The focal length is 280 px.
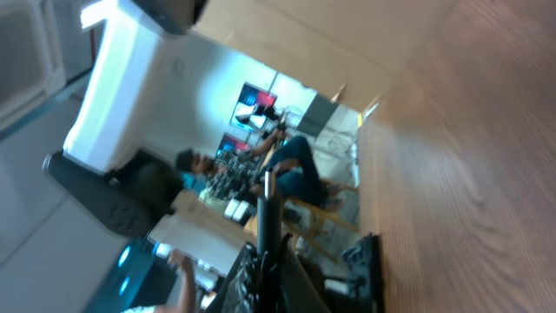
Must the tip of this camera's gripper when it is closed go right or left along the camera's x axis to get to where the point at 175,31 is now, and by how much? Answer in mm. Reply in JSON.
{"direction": "left", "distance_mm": 90}

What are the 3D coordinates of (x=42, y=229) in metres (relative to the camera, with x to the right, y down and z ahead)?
(-3.011, 0.964, 3.600)

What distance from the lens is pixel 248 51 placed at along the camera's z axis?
30.11 inches

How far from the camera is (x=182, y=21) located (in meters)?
0.253

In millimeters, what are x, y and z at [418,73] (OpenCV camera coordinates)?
(320, -183, 628)

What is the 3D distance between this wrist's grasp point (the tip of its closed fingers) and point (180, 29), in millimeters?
239

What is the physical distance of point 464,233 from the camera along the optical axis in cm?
34.7

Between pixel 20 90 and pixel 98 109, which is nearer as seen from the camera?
pixel 98 109

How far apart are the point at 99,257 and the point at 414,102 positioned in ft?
15.211

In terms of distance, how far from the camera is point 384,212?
524 mm

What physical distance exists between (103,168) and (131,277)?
470.4 centimetres

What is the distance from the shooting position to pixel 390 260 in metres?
0.454

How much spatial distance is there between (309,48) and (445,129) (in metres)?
0.411

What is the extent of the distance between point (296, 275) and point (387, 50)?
29.89 inches

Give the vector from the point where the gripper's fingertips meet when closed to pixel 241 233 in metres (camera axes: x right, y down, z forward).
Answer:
(-0.047, 0.072, 0.292)

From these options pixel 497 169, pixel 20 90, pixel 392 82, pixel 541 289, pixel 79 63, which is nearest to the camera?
pixel 541 289

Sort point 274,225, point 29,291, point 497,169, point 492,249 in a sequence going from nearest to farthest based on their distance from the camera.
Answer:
point 274,225 → point 492,249 → point 497,169 → point 29,291

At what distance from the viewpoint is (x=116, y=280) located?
4167 millimetres

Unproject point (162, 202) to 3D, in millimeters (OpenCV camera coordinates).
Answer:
(-137, 57, 340)

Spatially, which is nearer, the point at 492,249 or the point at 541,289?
the point at 541,289

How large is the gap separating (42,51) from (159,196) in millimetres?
3134

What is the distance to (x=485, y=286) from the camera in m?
0.297

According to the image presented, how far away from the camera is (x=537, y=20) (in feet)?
1.256

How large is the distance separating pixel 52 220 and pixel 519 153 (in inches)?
188.40

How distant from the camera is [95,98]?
282 millimetres

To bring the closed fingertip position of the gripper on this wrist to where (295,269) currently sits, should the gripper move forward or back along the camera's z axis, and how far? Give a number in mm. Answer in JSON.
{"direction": "back", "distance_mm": 23}

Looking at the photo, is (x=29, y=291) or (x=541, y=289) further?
(x=29, y=291)
